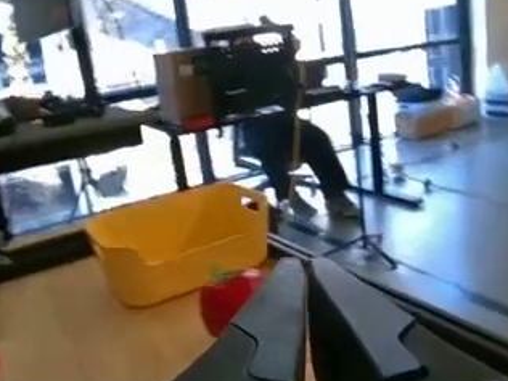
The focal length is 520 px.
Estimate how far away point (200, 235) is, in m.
0.71
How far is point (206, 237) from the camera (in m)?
0.71
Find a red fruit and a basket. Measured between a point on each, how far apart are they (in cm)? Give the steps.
Red fruit: at (227, 293), depth ~ 44.9 cm
Basket: at (184, 237), depth ~ 69.9 cm
Offset across the image ~ 8.0 cm
Depth offset = 69.9 - 44.9 = 25.0 cm
Total distance = sqrt(offset across the image**2 + depth offset**2) = sqrt(8.0**2 + 25.0**2) = 26.2 cm
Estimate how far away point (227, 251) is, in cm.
59.1
